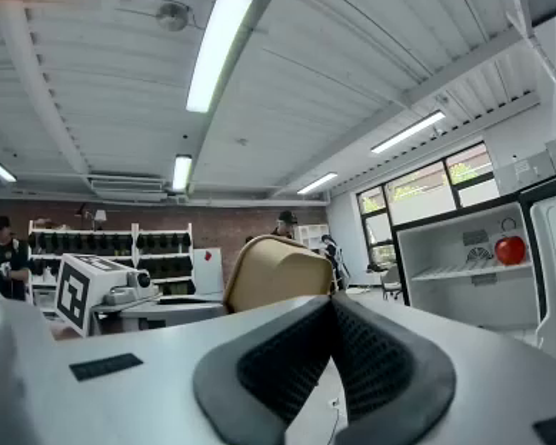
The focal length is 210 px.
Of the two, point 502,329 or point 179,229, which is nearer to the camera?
point 502,329

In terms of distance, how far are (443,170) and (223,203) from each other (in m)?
4.527

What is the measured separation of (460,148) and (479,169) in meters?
0.540

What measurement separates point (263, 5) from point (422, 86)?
1.988 m

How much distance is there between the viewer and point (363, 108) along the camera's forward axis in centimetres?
237.3

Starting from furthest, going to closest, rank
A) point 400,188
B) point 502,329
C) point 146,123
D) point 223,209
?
point 223,209, point 400,188, point 146,123, point 502,329

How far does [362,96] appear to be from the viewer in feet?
7.055

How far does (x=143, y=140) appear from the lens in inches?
105.47

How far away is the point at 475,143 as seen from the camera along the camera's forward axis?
8.645 ft

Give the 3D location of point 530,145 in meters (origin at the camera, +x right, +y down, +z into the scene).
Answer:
(3.825, -1.051, 1.738)

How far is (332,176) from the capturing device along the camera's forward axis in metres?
3.996

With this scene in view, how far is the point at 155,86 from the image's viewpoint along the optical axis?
1818 mm

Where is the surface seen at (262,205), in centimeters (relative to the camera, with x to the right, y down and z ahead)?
(-36.7, -38.8, 505.9)

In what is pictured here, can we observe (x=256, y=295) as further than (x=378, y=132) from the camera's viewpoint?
No

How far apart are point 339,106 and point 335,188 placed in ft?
9.851

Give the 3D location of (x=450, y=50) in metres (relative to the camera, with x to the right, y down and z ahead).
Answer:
(1.681, -1.731, 1.293)

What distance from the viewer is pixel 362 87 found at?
2007 mm

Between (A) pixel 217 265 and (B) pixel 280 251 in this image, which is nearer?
(B) pixel 280 251

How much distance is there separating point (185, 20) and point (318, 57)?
121.8 centimetres

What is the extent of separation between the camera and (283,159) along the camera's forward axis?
379.3 centimetres

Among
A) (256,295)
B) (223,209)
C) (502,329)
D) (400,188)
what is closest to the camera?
(256,295)

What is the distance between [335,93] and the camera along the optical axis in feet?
6.948

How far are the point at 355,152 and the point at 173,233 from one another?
357.3cm
